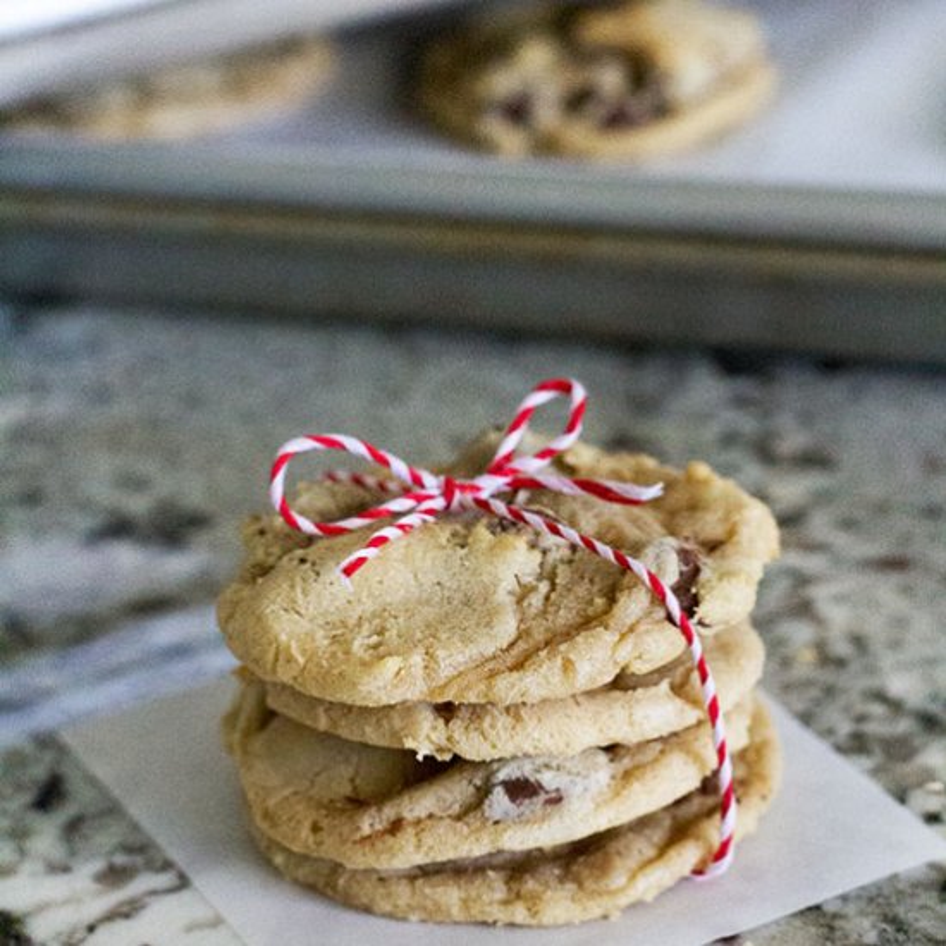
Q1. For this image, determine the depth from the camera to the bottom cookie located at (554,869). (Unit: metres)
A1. About 0.430 metres.

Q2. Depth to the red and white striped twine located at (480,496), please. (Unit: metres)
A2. Looks like 0.444 metres.

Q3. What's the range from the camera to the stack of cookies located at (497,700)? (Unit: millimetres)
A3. Around 412 millimetres.

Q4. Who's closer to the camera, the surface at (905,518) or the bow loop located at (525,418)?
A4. I'd say the bow loop located at (525,418).

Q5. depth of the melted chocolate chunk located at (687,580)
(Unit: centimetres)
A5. Somewhere near 42.8 centimetres.

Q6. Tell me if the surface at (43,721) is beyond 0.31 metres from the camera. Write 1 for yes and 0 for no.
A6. 1

